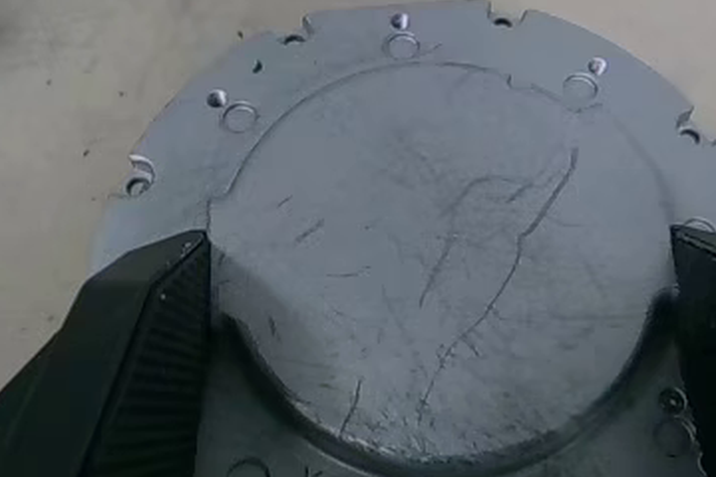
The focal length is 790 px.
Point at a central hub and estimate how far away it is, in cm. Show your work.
Location: (438, 233)
Edge pixels: (273, 125), (611, 387)
Size in pixels = sqrt((611 - 273)**2 + (387 - 125)**2) = 428 px
Actual size ~ 5.3 cm
Depth = focal length * actual size / size in pixels = 790 * 5.3 / 428 = 9.8 cm
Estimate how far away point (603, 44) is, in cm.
11.6
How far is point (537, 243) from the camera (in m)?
0.096
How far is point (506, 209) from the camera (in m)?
0.099
